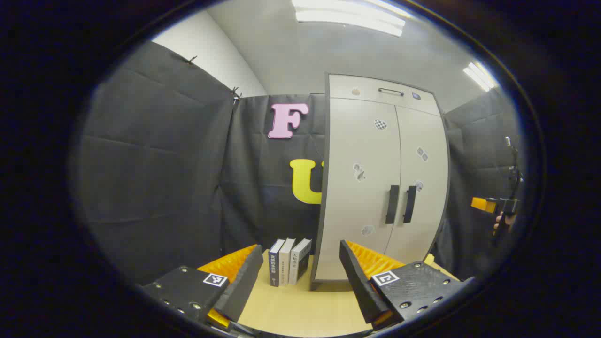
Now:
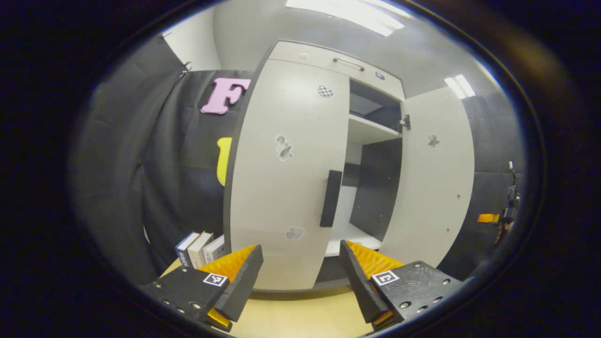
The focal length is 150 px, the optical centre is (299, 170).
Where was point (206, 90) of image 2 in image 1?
[267, 116]
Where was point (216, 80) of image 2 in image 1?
[273, 106]
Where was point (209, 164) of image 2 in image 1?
[285, 183]
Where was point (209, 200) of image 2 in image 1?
[286, 214]
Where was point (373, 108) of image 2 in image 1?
hidden
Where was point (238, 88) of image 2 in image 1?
[296, 113]
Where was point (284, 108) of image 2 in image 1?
[358, 145]
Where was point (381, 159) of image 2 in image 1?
hidden
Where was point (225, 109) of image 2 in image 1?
[290, 133]
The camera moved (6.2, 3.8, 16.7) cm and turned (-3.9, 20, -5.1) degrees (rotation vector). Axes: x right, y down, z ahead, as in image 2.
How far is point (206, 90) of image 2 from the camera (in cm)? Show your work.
Match in image 1: (267, 116)
Lens distortion: too large to triangulate
Depth ≈ 66.9 cm
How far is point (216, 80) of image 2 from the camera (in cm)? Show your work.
Match in image 1: (273, 106)
Lens distortion: too large to triangulate
Depth ≈ 67.0 cm
